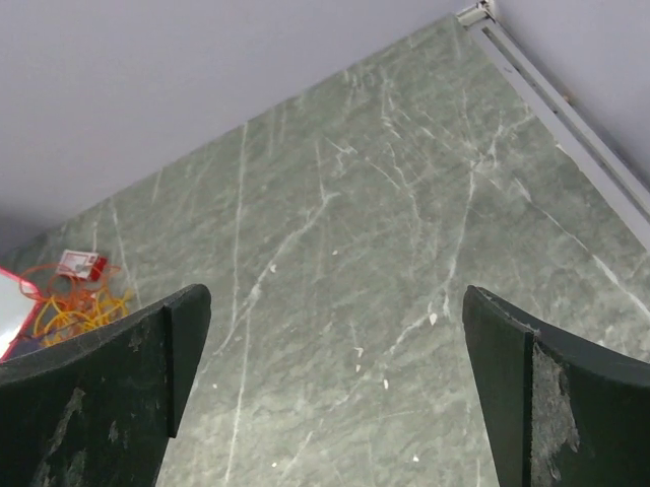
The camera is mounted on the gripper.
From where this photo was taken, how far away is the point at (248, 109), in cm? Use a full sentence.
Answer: The camera depth at the point at (248, 109) is 64.0 cm.
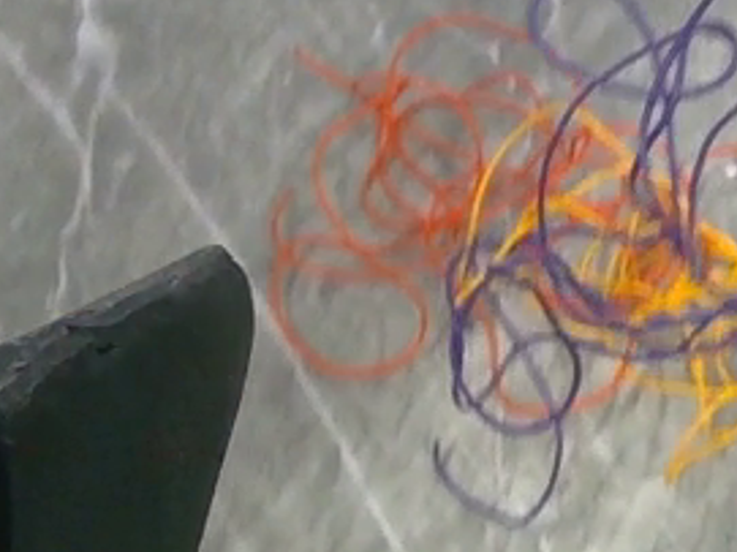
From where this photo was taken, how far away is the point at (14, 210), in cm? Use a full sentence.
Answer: The camera depth at the point at (14, 210) is 42.7 cm.
